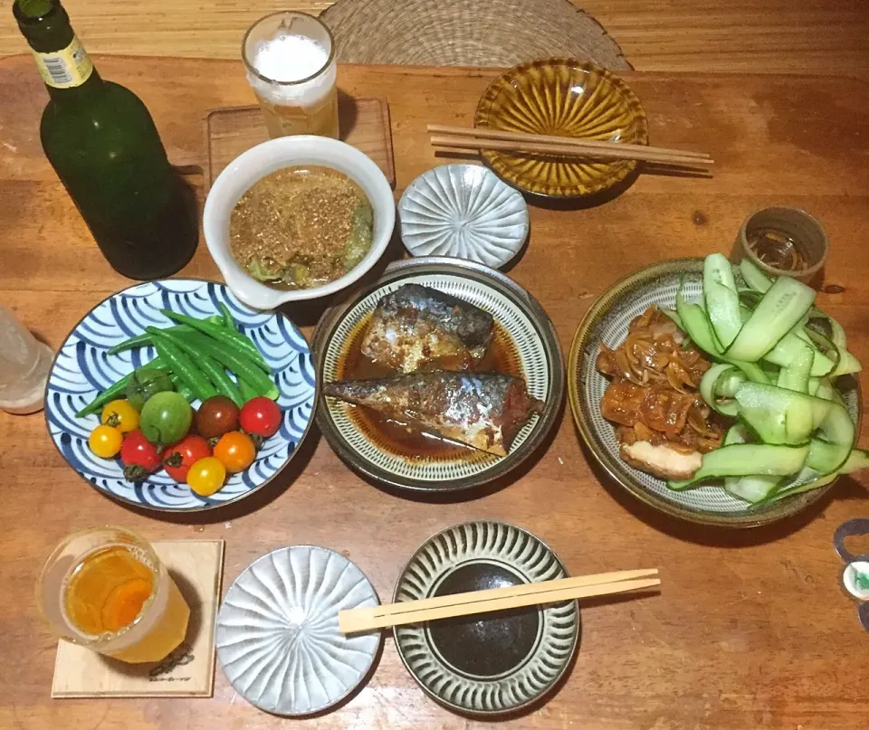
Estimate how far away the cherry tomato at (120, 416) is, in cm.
51.0
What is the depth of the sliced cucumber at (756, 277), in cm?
52.1
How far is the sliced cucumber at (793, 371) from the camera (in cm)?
48.0
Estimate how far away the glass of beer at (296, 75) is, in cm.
57.9
